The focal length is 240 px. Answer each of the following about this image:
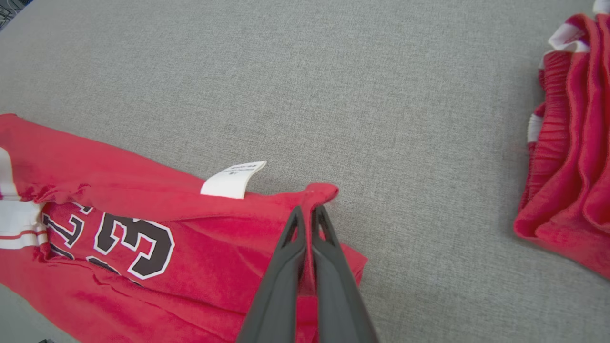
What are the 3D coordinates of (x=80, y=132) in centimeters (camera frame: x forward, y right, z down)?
(23.1, -22.7, -5.9)

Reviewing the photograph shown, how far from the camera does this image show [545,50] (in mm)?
172

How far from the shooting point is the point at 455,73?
0.578 ft

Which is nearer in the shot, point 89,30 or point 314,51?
point 314,51

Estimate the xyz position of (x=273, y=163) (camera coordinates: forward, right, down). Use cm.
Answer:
(17.7, -2.3, -2.0)

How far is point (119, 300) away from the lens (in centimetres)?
17.0

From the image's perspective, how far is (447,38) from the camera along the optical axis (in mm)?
190

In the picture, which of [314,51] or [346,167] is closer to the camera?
[346,167]

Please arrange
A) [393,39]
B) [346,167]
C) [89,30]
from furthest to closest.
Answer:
1. [89,30]
2. [393,39]
3. [346,167]

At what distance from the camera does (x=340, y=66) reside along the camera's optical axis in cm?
19.5

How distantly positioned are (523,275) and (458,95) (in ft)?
0.416

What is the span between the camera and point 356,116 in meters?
0.178

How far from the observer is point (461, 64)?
0.585 ft

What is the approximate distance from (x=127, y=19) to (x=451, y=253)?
1.423 feet

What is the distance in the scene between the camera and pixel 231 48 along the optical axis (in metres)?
0.226

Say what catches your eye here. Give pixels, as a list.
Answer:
- white care label [233, 178]

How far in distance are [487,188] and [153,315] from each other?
0.796 feet
